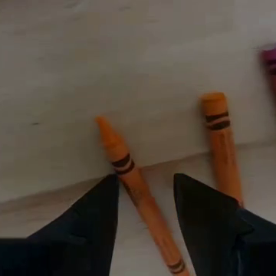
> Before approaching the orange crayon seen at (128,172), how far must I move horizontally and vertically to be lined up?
That's 9mm to the left and 8mm up.
